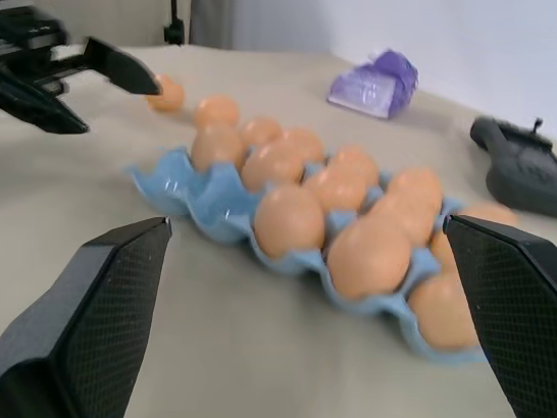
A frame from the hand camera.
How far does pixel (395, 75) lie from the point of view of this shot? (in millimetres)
571
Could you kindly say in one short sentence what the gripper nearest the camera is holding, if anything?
It does not appear to be holding anything.
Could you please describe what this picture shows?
A blue tray of brown eggs sits on a light tabletop between open black gripper fingers, with a purple packet and another dark gripper nearby.
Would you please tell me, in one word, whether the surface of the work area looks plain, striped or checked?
Plain
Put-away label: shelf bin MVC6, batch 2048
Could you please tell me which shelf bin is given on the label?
Shelf bin MVC6
